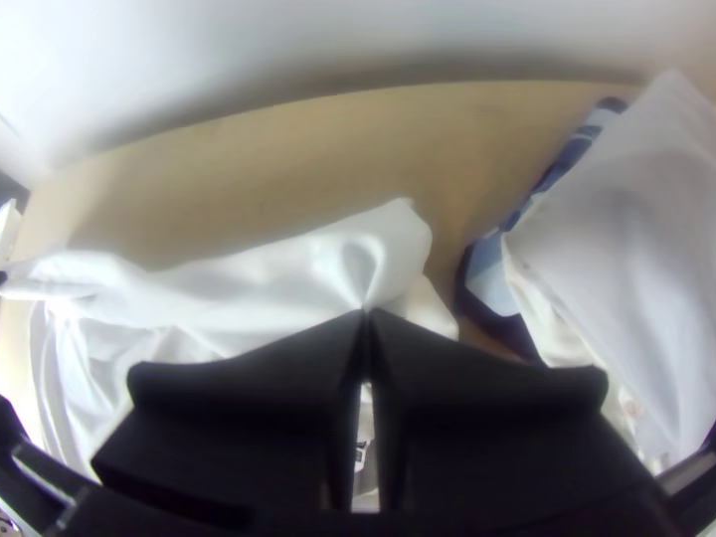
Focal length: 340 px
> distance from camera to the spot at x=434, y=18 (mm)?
The depth is 354 millimeters.
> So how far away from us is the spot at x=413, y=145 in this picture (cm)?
It's roughly 26.9 centimeters from the lens.
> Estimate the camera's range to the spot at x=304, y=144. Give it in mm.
Looks like 298 millimeters.
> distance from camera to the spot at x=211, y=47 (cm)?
I'd estimate 41.3 centimeters.
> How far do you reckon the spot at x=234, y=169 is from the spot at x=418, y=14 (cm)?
I'd say 31.1 centimeters.
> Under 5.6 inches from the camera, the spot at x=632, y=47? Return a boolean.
False
